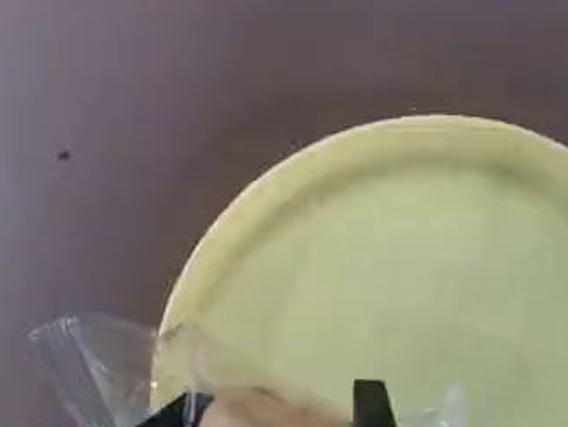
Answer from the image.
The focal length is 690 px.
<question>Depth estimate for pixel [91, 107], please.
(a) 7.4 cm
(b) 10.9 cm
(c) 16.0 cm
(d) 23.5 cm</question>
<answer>(d) 23.5 cm</answer>
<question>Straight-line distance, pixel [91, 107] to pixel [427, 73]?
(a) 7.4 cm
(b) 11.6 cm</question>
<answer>(b) 11.6 cm</answer>
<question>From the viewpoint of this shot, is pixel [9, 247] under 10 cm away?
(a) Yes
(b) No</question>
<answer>(b) No</answer>
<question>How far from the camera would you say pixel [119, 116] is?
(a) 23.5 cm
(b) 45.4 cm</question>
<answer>(a) 23.5 cm</answer>
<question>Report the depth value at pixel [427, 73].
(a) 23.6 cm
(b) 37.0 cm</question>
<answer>(a) 23.6 cm</answer>
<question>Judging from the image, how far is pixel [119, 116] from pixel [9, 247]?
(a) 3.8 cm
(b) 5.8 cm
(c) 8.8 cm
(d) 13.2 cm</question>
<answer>(b) 5.8 cm</answer>
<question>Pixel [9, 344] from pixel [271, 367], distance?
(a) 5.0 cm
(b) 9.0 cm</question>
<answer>(b) 9.0 cm</answer>
